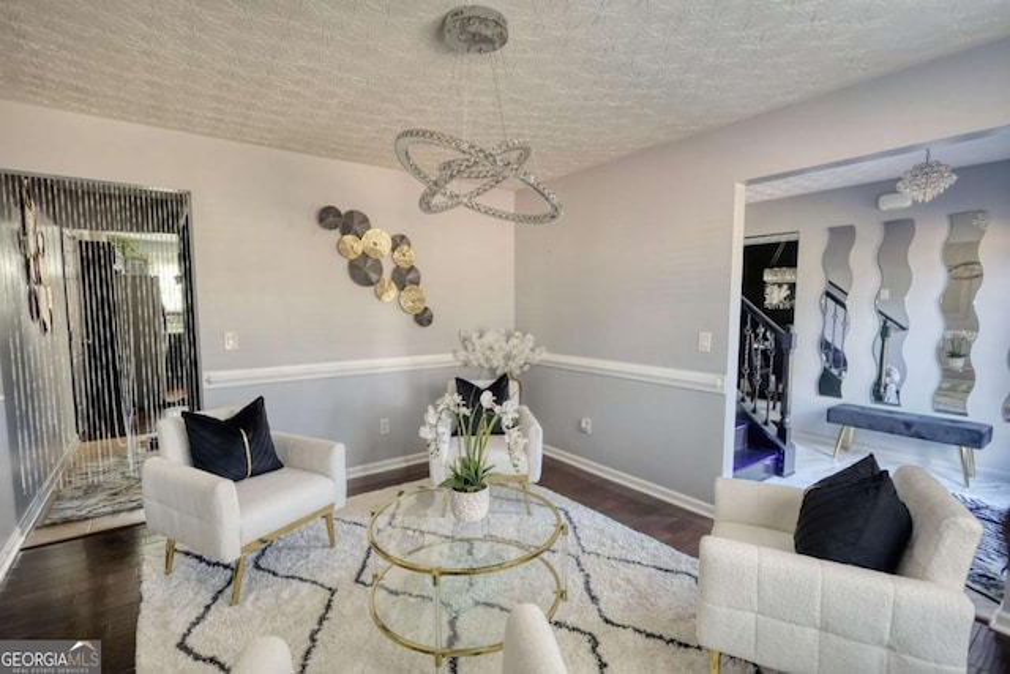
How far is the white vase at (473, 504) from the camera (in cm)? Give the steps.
Opposite edges: (451, 504), (490, 504)
Actual size ≈ 18.0 cm
Size in pixels = 490 - 451 = 39 px
Focal length ≈ 460 px
Depth = focal length · actual size / size in pixels = 460 · 18.0 / 39 = 212.3 cm
